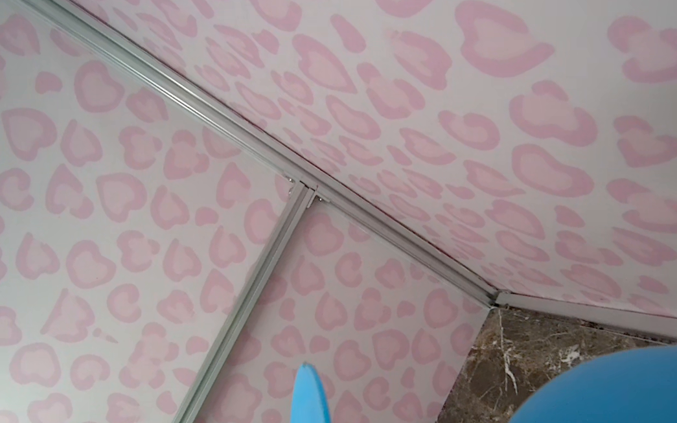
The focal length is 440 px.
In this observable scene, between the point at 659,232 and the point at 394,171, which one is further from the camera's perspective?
the point at 394,171

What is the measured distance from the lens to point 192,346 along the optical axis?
0.710 m

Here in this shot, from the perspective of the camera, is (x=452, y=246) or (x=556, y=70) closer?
(x=556, y=70)

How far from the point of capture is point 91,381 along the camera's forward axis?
2.198ft

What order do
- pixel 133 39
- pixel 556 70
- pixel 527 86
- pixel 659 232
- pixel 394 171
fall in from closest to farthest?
pixel 556 70 → pixel 527 86 → pixel 659 232 → pixel 394 171 → pixel 133 39

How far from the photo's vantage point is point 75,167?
693mm

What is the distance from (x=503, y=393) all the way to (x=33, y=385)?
0.732 m

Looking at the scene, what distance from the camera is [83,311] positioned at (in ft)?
2.223

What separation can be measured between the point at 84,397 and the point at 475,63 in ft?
2.357

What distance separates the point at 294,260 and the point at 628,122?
554 mm

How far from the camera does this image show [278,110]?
2.051 feet

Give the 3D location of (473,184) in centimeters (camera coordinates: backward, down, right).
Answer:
(-49.0, -2.4, 14.9)

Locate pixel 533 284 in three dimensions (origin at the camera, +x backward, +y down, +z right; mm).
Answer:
(-669, 110, 302)

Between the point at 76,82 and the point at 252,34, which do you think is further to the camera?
the point at 76,82

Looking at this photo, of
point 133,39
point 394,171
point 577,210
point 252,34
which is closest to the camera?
point 577,210

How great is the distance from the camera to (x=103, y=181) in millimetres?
700

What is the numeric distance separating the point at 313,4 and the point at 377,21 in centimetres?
6.3

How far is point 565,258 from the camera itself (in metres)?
0.522

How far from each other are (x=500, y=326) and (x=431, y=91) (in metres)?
0.470

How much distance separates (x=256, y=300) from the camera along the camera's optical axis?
70.5cm

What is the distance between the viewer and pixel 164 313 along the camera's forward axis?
0.705m

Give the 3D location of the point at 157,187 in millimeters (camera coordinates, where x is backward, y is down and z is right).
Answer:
(-718, -31, -294)

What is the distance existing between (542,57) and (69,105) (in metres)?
0.680
